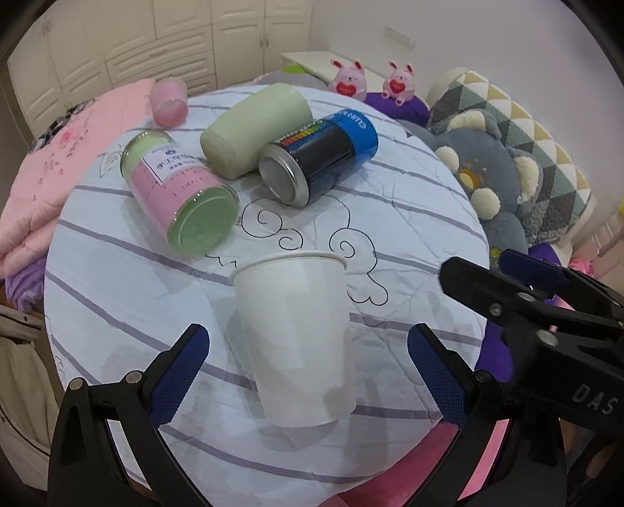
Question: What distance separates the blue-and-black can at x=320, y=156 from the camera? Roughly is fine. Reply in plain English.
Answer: It's about 18 centimeters away.

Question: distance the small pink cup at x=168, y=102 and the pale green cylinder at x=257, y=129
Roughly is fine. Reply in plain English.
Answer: Straight line: 18 centimeters.

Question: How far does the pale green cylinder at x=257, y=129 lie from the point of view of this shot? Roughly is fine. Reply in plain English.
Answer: Looks like 20 centimeters.

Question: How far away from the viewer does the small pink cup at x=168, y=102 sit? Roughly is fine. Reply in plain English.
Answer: Its depth is about 24 centimeters.

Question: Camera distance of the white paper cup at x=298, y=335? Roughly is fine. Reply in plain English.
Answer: Depth: 11 centimeters.

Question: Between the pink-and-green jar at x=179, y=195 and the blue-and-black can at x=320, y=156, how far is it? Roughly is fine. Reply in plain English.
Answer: It's about 11 centimeters.

